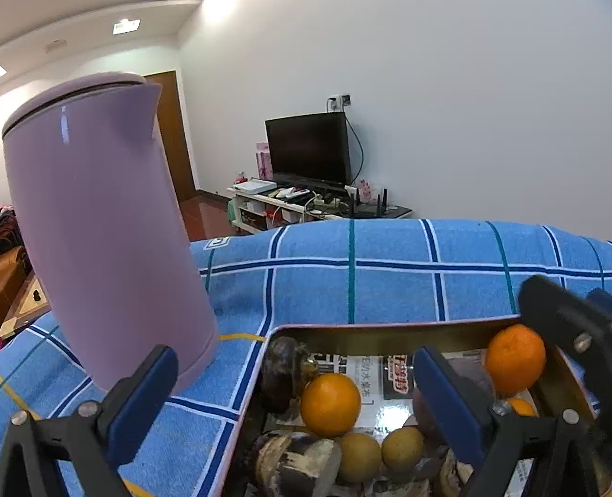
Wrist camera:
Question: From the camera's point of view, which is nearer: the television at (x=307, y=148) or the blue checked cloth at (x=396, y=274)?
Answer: blue checked cloth

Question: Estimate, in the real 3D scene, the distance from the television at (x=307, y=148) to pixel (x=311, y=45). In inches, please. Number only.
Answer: 29.5

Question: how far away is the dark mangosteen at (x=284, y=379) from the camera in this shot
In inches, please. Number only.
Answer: 5.9

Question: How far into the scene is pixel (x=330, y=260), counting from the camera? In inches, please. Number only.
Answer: 10.4

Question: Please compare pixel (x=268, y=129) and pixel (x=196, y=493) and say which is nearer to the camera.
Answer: pixel (x=196, y=493)

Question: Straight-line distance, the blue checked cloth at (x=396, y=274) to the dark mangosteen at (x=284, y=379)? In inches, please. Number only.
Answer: 5.6

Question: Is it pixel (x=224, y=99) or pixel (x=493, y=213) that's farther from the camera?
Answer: pixel (x=224, y=99)

